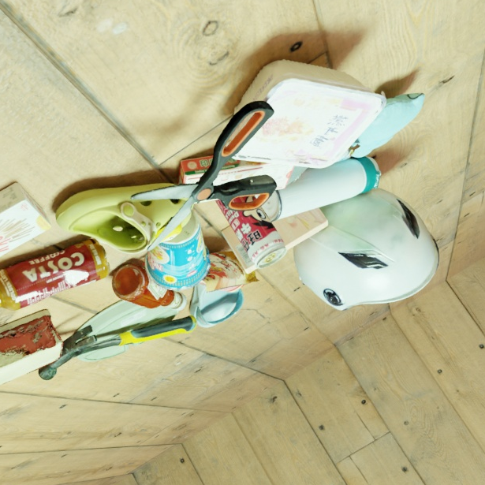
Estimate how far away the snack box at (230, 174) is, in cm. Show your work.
Opposite edges: (178, 168), (297, 175)
True size across the view ≈ 16.0 cm
Apparent size = √((297 - 178)² + (175 - 168)²) = 119 px
Focal length ≈ 720 px
Distance = focal length · true size / apparent size = 720 · 16.0 / 119 = 96.8 cm
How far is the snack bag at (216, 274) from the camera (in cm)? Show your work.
Opposite edges: (149, 276), (256, 272)
True size across the view ≈ 17.6 cm
Apparent size = √((256 - 149)² + (276 - 272)²) = 107 px
Distance = focal length · true size / apparent size = 720 · 17.6 / 107 = 118.4 cm
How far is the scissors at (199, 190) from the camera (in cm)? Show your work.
Opposite edges: (269, 105), (146, 250)
True size across the view ≈ 22.3 cm
Apparent size = √((269 - 146)² + (250 - 105)²) = 190 px
Distance = focal length · true size / apparent size = 720 · 22.3 / 190 = 84.5 cm
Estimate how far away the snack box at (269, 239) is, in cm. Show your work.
Opposite edges: (224, 216), (327, 221)
True size across the view ≈ 17.0 cm
Apparent size = √((327 - 224)² + (221 - 216)²) = 103 px
Distance = focal length · true size / apparent size = 720 · 17.0 / 103 = 118.8 cm
